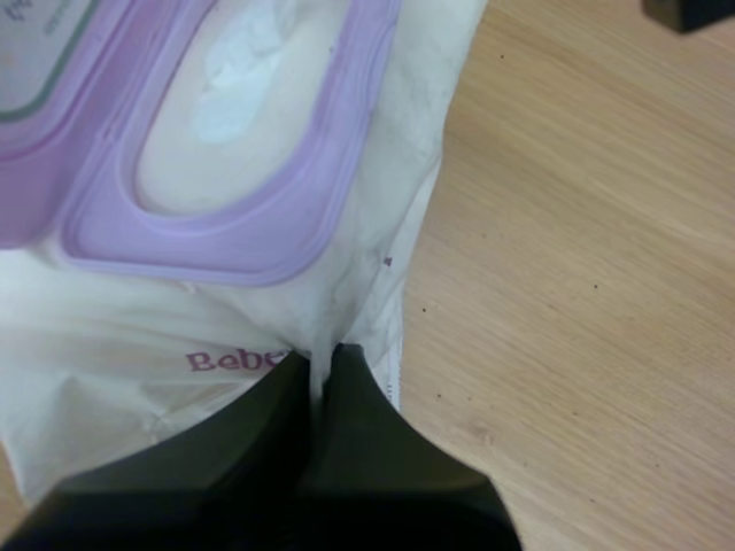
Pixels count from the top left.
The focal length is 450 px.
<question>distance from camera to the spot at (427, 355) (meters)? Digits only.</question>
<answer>0.164</answer>
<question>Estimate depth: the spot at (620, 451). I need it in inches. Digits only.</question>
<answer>6.5</answer>
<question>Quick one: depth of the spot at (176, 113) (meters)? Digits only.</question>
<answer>0.190</answer>
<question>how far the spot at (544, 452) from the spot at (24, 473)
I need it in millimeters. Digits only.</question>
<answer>166</answer>
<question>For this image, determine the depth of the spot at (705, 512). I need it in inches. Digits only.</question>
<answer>6.4</answer>
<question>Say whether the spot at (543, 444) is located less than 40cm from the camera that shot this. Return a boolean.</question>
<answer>true</answer>
